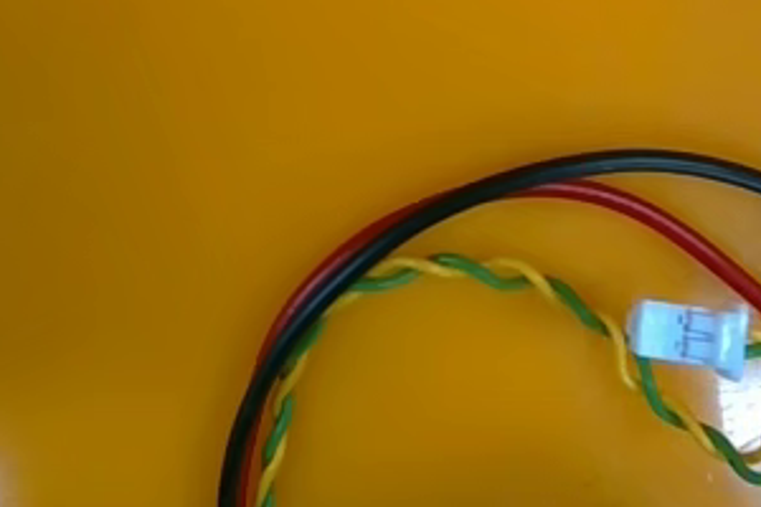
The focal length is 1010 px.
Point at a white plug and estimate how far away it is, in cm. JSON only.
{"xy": [668, 333], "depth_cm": 9.1}
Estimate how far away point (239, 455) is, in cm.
9.4
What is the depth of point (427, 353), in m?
0.09
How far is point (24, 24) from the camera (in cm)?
8.1
